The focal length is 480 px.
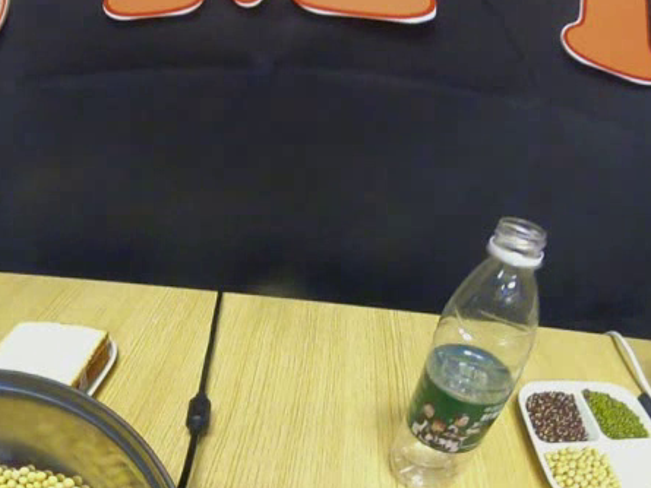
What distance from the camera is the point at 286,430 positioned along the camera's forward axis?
0.29 meters

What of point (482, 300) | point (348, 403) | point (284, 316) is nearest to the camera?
point (482, 300)

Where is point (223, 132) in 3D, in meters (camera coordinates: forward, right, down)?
(0.419, -0.089, -0.120)

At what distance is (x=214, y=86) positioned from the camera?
15.54 inches

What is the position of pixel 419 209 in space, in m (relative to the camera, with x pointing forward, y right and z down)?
(0.453, 0.092, -0.040)

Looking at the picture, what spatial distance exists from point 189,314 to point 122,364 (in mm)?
93

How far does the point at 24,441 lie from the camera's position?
0.578ft

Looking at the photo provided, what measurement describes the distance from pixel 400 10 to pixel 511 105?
0.14 m

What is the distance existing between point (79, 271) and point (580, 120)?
57.1 cm

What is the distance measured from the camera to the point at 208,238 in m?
0.47

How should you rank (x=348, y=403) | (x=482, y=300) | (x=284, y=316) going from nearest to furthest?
1. (x=482, y=300)
2. (x=348, y=403)
3. (x=284, y=316)

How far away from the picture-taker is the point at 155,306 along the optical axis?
1.383ft

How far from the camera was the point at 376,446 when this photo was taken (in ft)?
0.93

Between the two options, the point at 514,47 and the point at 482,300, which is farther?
the point at 514,47

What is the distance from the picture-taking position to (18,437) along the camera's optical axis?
176 mm

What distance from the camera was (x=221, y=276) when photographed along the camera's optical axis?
493 millimetres

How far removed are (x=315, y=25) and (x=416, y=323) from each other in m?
0.32

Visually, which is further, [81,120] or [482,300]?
[81,120]

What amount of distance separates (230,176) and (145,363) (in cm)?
21.5

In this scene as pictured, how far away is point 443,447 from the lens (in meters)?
0.22

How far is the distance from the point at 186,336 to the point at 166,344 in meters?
0.02

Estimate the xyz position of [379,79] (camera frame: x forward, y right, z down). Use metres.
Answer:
(0.394, 0.053, -0.166)

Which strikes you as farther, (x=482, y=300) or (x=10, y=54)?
(x=10, y=54)
